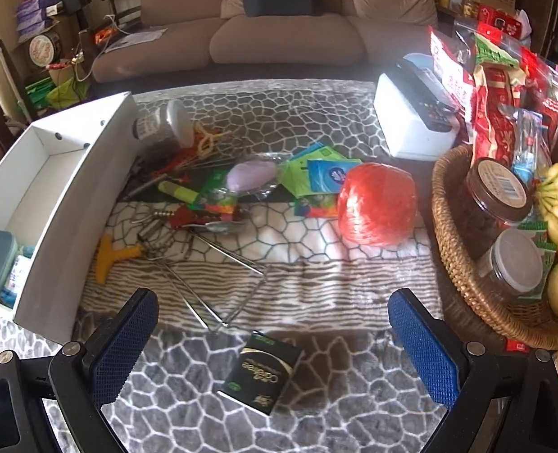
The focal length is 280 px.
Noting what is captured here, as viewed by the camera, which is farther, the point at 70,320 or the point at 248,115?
the point at 248,115

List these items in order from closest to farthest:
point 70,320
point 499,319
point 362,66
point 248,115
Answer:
point 499,319, point 70,320, point 248,115, point 362,66

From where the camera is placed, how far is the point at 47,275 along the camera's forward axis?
223 millimetres

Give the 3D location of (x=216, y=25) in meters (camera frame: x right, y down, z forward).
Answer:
(-0.294, -0.948, 1.036)

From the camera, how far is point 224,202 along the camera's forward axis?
335 millimetres

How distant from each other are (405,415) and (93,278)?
1.325 ft

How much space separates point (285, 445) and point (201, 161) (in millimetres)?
415

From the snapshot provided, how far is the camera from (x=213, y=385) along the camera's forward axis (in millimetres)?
241

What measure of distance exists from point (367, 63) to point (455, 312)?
3.374 ft

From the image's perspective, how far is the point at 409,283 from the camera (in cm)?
30.0

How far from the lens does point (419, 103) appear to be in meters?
0.335

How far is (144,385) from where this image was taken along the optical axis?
236mm

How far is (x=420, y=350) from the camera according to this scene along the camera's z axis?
3.29 inches

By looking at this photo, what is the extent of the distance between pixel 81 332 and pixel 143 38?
131.3 centimetres

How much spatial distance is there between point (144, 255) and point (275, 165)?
0.219m

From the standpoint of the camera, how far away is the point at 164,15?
1.150 metres

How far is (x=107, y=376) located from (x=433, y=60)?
0.672m

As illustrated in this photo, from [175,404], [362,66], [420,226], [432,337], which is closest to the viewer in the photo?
[432,337]

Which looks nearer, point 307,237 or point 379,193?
point 379,193

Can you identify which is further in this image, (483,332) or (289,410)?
(483,332)

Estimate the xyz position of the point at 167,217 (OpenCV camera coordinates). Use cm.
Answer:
(-15.6, -1.1, 36.7)

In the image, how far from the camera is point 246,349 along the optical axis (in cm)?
24.2

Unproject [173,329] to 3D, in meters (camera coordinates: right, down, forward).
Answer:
(-0.116, 0.116, 0.276)
